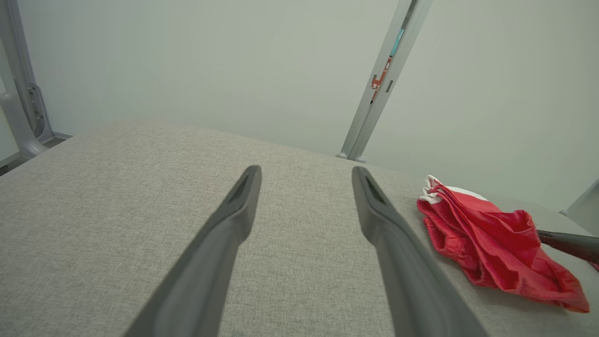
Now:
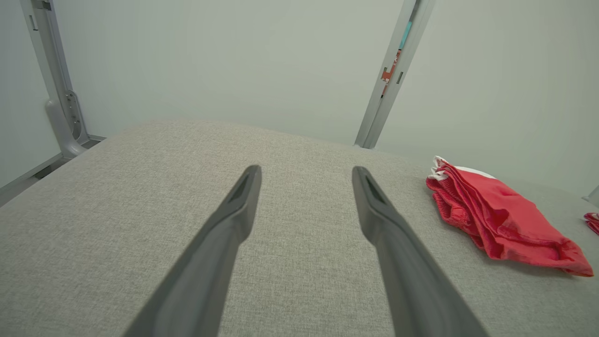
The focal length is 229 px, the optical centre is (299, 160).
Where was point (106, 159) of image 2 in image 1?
[49, 172]
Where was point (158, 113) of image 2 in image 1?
[130, 111]
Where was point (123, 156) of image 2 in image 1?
[70, 168]
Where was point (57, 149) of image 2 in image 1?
[14, 148]
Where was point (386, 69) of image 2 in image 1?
[376, 76]
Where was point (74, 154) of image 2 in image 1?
[33, 154]
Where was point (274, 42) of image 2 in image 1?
[259, 41]
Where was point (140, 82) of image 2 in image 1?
[111, 77]
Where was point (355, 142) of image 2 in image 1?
[342, 150]
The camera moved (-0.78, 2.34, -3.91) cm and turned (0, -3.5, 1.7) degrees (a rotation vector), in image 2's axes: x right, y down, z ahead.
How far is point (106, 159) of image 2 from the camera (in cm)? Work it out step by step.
Same point in image 1: (49, 172)
Lens distortion: too large to triangulate
Estimated depth ≈ 30.3 cm
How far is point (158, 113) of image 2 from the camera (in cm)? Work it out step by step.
Same point in image 1: (130, 111)
Lens distortion: small
Without the rotation = (130, 111) rotated by (0, 3.5, -1.7) degrees = (149, 118)
Shift in x = 149 − 158 = -9 px, too small to triangulate
Estimated depth ≈ 76.3 cm
